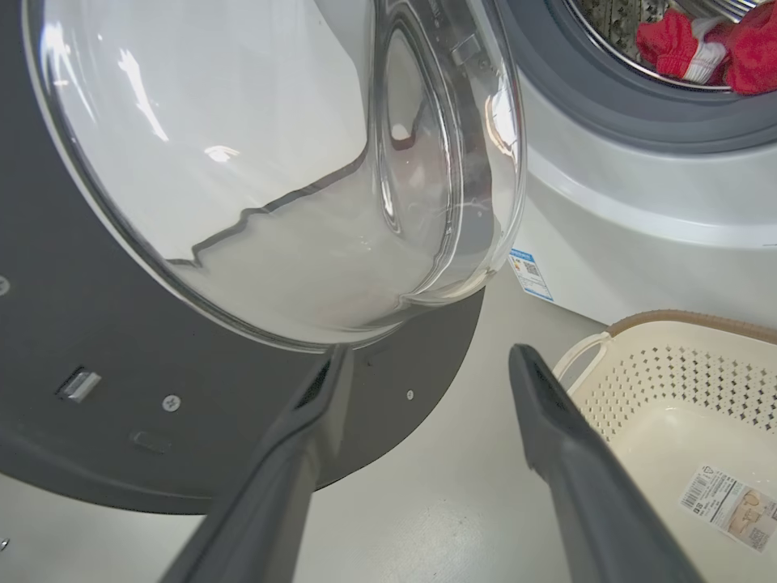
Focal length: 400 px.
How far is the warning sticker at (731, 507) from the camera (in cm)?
38.5
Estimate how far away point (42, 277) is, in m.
0.149
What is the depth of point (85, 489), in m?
0.158
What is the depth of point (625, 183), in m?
0.385
